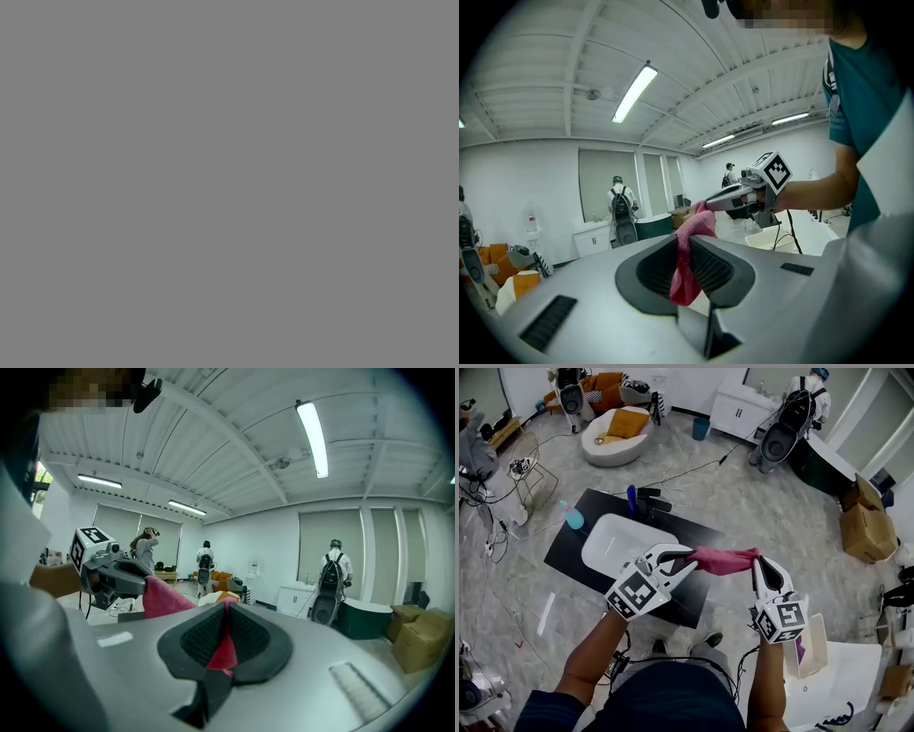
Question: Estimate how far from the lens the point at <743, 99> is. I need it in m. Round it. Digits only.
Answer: 2.0

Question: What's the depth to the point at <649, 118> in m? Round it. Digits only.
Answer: 2.3

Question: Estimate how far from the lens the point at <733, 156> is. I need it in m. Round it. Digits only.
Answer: 4.7

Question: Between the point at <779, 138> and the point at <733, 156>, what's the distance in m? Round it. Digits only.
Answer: 2.1

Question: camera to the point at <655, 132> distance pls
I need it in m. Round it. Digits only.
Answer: 2.6

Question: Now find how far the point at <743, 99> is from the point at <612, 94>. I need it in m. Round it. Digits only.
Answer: 2.7

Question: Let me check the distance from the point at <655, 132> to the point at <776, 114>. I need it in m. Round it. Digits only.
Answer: 3.9

